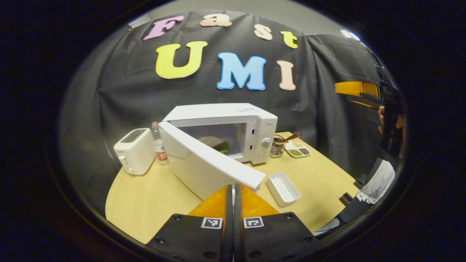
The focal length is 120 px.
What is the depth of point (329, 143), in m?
0.807
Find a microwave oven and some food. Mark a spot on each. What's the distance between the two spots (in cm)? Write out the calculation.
Microwave oven: at (233, 131), depth ≈ 64.3 cm
Food: at (217, 144), depth ≈ 56.3 cm
Gap in the image plane ≈ 10.7 cm
Depth gap = 64.3 - 56.3 = 8.0 cm
Straight-line distance = √(gap in the image plane² + depth gap²) = √(10.7² + 8.0²) = 13.4 cm
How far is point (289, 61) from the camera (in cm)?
73.5
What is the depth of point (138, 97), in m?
0.521
